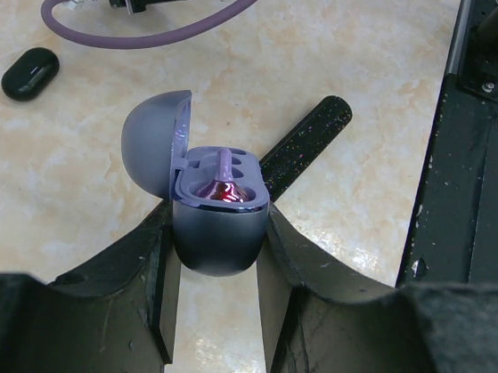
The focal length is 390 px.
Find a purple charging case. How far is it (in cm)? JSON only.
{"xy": [217, 226], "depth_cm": 9.9}
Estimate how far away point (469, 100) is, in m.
0.486
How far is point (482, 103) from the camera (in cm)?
48.5
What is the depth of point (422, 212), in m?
0.414
